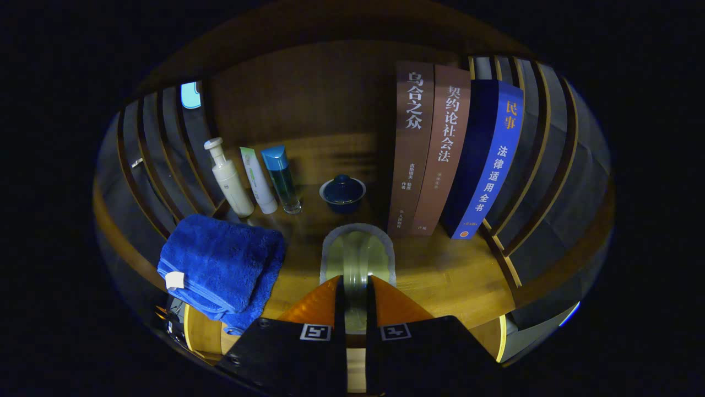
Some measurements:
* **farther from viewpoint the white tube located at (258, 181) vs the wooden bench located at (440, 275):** The white tube
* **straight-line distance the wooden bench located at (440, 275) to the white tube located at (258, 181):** 0.329 meters
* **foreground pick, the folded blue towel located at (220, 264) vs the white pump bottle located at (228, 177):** The folded blue towel
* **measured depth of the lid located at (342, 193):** 0.286 meters
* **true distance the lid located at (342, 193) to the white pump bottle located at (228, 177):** 0.206 meters
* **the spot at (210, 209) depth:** 0.295 meters
